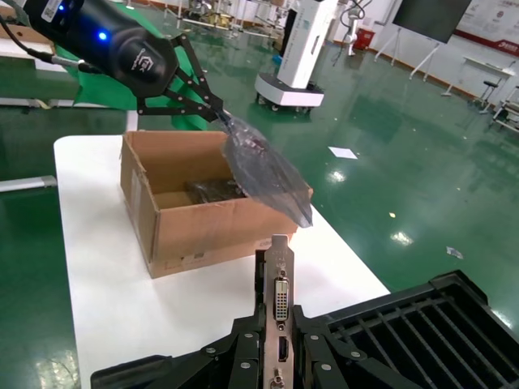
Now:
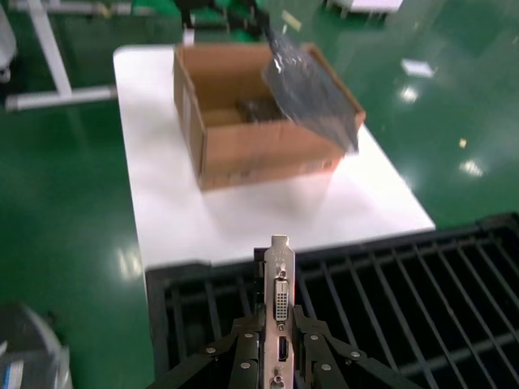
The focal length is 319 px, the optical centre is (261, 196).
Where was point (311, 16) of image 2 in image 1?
[246, 111]
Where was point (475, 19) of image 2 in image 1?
[380, 114]
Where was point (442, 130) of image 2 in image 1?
[373, 205]
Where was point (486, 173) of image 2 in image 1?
[416, 241]
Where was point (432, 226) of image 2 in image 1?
[388, 293]
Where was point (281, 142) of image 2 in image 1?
[235, 219]
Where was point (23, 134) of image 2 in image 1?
out of view
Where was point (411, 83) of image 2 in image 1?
[339, 166]
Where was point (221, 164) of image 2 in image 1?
[174, 246]
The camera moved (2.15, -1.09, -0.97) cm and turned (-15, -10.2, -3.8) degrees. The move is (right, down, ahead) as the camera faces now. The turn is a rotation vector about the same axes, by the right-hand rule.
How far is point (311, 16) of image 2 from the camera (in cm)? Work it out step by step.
Match in image 1: (246, 111)
Lens distortion: small
Corrected for the turn = (246, 111) rotated by (15, 10.2, 3.8) degrees = (314, 12)
Parallax in y = 12 - 16 = -4 px, too small to triangulate
Depth by eye ≈ 285.2 cm
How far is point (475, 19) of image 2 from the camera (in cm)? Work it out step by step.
Match in image 1: (380, 114)
Lens distortion: small
Corrected for the turn = (380, 114) rotated by (15, 10.2, 3.8) degrees = (479, 15)
Parallax in x = 479 - 475 = 4 px, too small to triangulate
Depth by eye ≈ 363.8 cm
